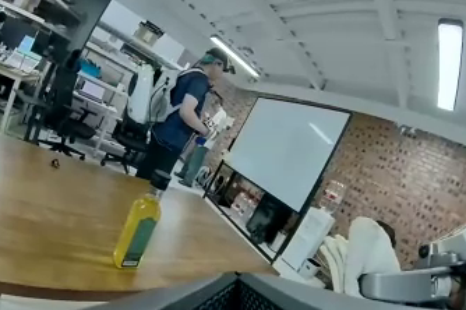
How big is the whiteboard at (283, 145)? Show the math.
Physical size ≈ 87.4 cm
Edges: (260, 188), (306, 105)
Size in pixels = √((306 - 260)² + (188 - 105)²) = 95 px
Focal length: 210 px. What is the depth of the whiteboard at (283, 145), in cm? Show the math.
Depth = focal length · physical size / size in pixels = 210 · 87.4 / 95 = 193.2 cm
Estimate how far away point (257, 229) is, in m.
3.08
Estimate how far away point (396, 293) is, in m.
0.17
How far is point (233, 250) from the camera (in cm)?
67.5
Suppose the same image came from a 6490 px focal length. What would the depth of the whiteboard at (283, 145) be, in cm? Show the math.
Depth = focal length · physical size / size in pixels = 6490 · 87.4 / 95 = 5970.8 cm
